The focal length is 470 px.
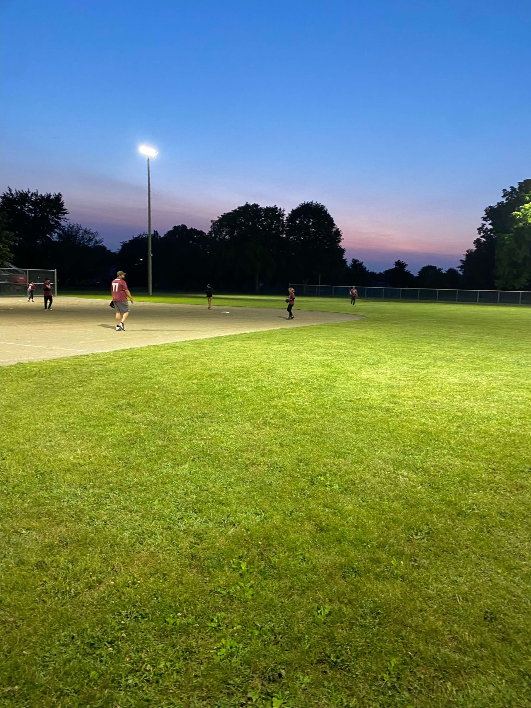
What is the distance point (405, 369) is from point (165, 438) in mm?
6407

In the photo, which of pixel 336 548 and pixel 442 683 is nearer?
pixel 442 683

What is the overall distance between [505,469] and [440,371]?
5.46 metres

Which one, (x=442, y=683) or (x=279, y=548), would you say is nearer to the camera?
(x=442, y=683)

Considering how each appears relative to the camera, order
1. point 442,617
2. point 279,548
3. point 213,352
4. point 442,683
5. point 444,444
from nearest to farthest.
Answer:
1. point 442,683
2. point 442,617
3. point 279,548
4. point 444,444
5. point 213,352

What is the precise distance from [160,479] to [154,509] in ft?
1.91

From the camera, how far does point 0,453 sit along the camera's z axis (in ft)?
16.3

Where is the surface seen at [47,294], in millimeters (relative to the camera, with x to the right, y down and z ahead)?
(-12461, -3428, 27078)

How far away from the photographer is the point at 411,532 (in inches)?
142

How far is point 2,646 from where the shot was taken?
2.44m

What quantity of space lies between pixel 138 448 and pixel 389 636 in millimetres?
3400

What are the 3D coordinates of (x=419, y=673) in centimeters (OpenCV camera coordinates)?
(76, 157, 233)

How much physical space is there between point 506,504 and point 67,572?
137 inches

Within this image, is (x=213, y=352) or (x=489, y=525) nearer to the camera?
(x=489, y=525)

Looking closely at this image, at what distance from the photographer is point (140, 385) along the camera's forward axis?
8180 mm

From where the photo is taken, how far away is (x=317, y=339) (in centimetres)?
1608

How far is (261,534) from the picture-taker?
139 inches

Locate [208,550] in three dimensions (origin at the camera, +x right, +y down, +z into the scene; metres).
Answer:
(-0.40, 1.37, 3.31)

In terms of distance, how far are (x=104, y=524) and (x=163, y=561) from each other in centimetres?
73

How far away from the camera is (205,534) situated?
3.51m

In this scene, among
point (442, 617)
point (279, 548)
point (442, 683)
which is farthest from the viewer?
point (279, 548)

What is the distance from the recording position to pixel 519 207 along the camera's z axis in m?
68.2

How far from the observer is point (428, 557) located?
3279 mm
